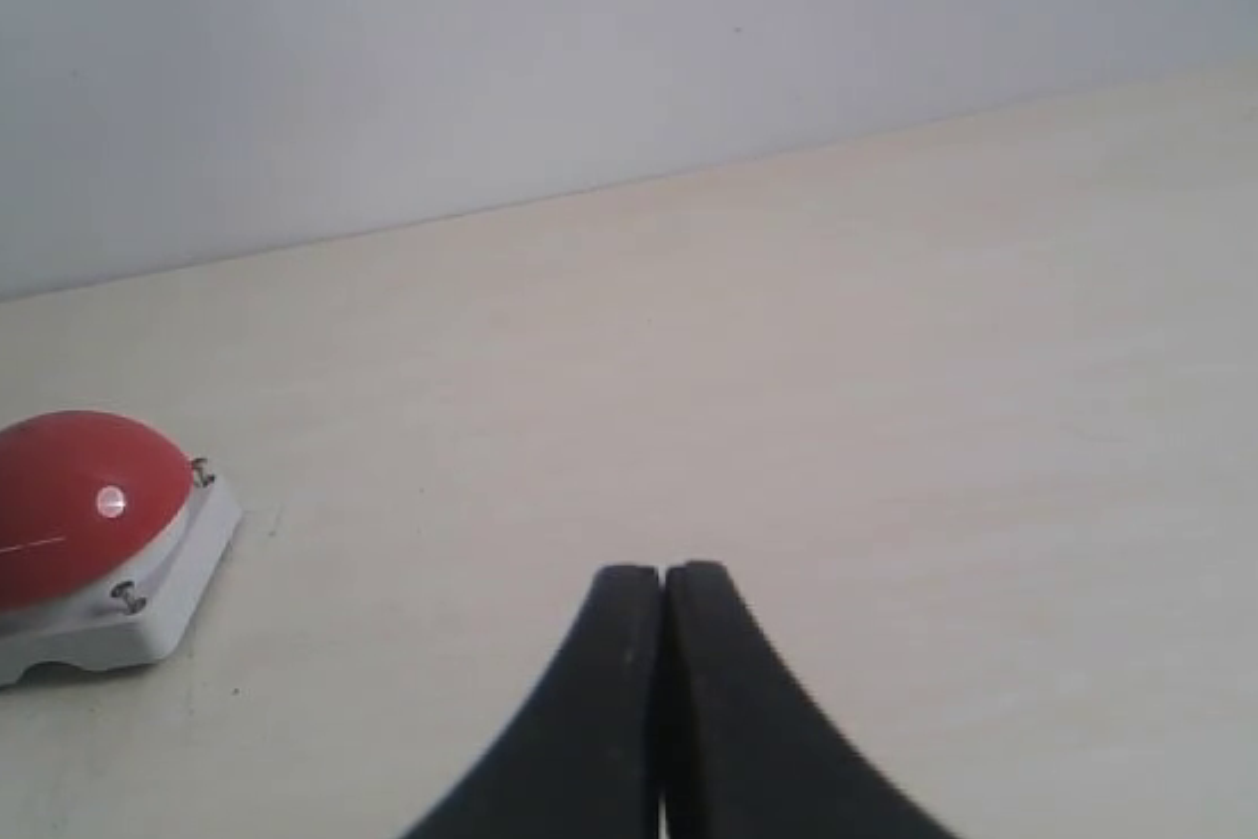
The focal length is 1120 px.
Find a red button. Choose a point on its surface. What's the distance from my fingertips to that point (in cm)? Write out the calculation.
Where the fingertips would meet: pixel (665, 646), depth: about 12.0 cm
Red button: pixel (53, 507), depth: about 37.7 cm
Ahead = object depth - fingertip depth = 37.7 - 12.0 = 25.7 cm
Right of the fingertips: about -20.0 cm
Down from the fingertips: about 2.5 cm
Total distance = sqrt(ahead^2 + right^2 + down^2) = sqrt(25.7^2 + (-20.0)^2 + 2.5^2) = 32.7 cm
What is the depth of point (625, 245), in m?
0.618
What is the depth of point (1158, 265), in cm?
50.4
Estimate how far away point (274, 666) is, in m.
0.380
